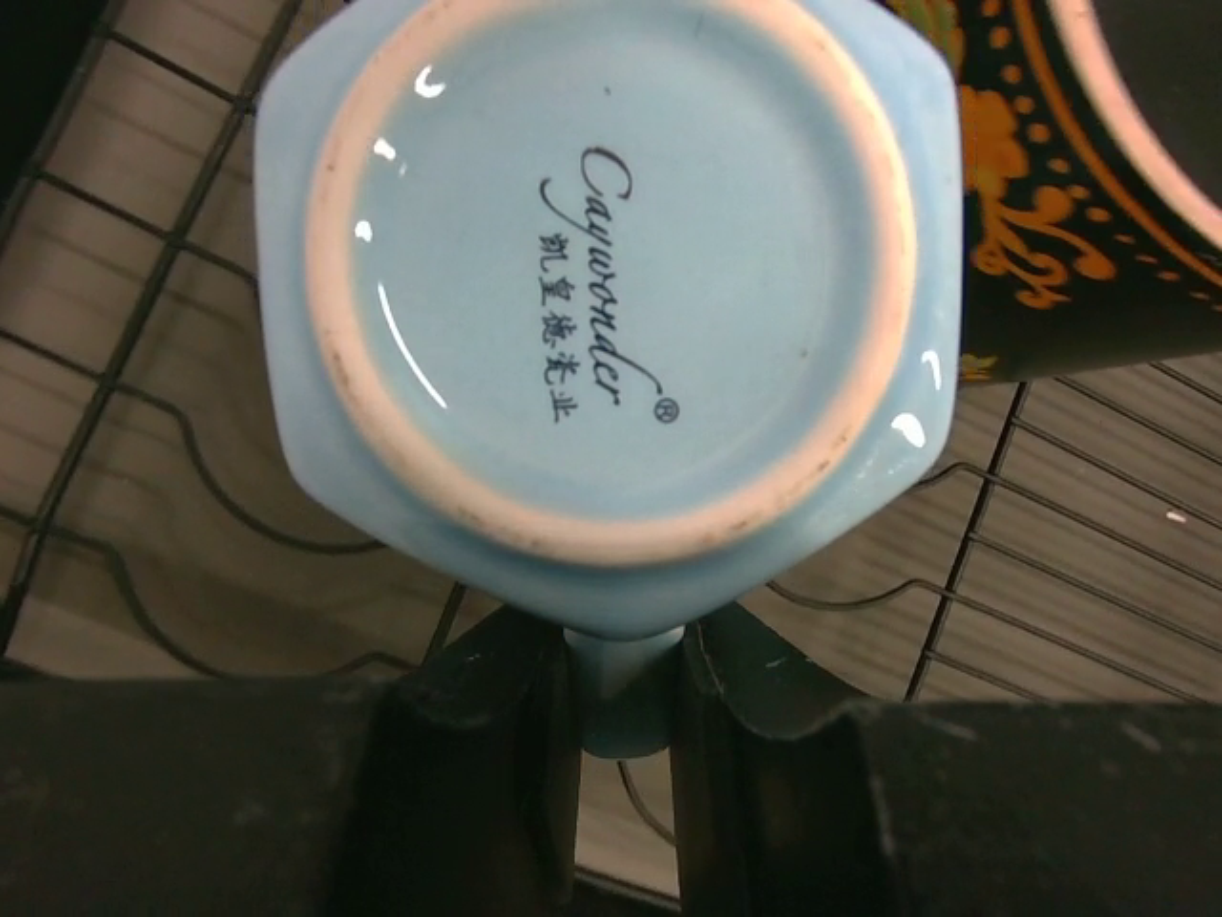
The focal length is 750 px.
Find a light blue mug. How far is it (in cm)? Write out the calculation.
Location: (608, 262)
Endpoints: (268, 350), (955, 350)
Apparent size = 955 - 268 = 687 px
True size ≈ 6.6 cm
Depth = focal length * true size / apparent size = 750 * 6.6 / 687 = 7.2 cm
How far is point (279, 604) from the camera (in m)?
0.191
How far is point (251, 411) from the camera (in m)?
0.190
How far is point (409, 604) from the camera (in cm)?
19.7
